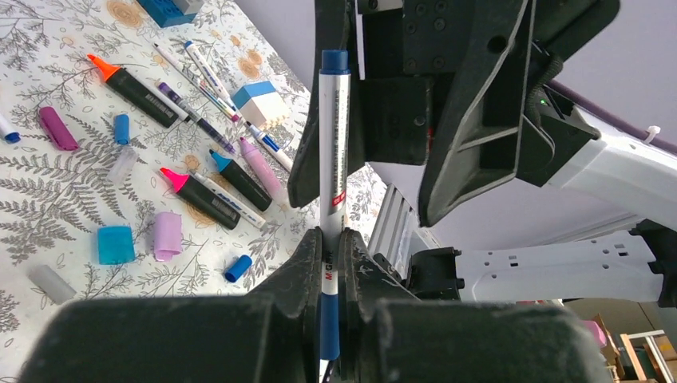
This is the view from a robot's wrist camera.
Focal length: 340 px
The lilac cap located at [168, 219], length end to end in centimeters? No need to be exact.

Around 5 cm

Out of the blue cap located at [233, 273] and the white pen located at [252, 217], which one is the farther away?

The white pen

Depth estimate for the lilac cap located at [168, 219], please. [centimeters] No need to be exact.

Around 33 cm

